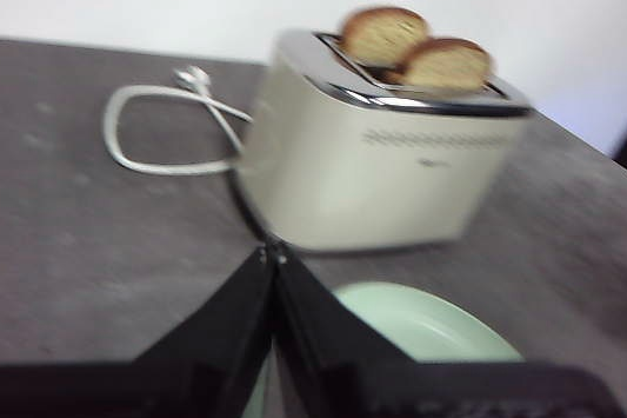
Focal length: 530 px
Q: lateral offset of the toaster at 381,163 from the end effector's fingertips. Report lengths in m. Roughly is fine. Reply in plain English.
To line the gripper up with the toaster at 381,163, it needs to move 0.09 metres right.

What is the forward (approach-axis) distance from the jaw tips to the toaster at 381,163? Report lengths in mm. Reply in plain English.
Along where the gripper points, the separation between its tips and the toaster at 381,163 is 303 millimetres.

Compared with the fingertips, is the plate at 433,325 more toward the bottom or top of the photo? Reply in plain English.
The plate at 433,325 is closer to the bottom edge than the fingertips.

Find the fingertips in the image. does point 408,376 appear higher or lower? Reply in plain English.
Point 408,376 is lower in the image.

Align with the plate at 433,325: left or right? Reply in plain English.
The lateral correction needed for the plate at 433,325 is to the right.

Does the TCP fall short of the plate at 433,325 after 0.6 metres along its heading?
no

